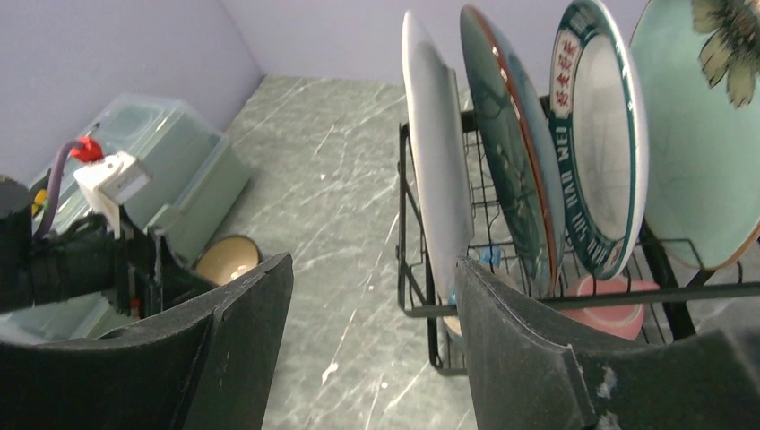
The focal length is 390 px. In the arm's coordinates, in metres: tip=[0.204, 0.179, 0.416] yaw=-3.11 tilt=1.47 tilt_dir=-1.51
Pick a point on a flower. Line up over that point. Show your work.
Flower: pixel (727, 18)
Spot straight below the gripper: (481, 407)
Offset right in the picture ≈ 0.199 m
Offset up in the picture ≈ 0.153 m
Picture right, in the arm's axes = (cos(yaw), sin(yaw)) = (cos(-3.11), sin(-3.11)) = (-1.000, -0.032)
Picture up, in the arm's axes = (-sin(yaw), cos(yaw)) = (0.032, -1.000)
Move = offset right * picture right + offset up * picture up = 0.199 * (-1.000, -0.032) + 0.153 * (0.032, -1.000) = (-0.194, -0.159) m
Goal = tip + move = (0.204, 0.179) + (-0.194, -0.159) = (0.010, 0.020) m
Length of the move = sqrt((-0.194)^2 + (-0.159)^2) = 0.251 m
Lined up already (within 0.02 m)? 0.251 >= 0.02, so no
